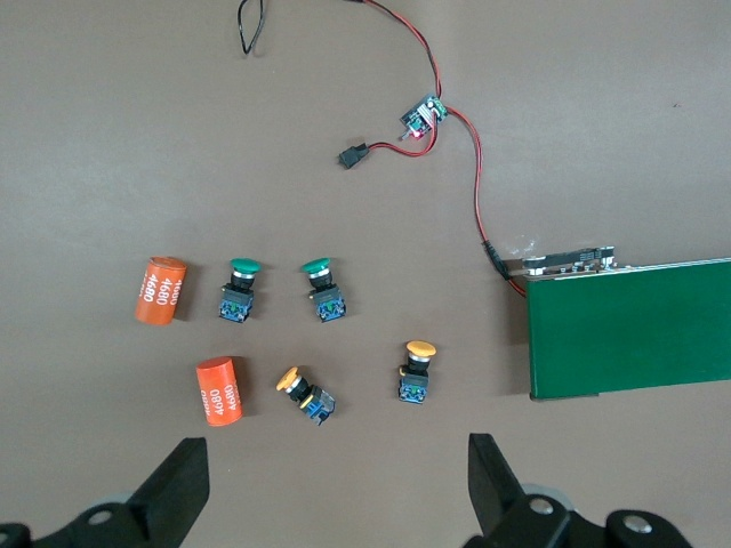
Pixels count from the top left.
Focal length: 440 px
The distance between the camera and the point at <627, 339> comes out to 20.9 inches.
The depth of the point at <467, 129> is 22.2 inches.
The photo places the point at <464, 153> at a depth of 22.3 inches.
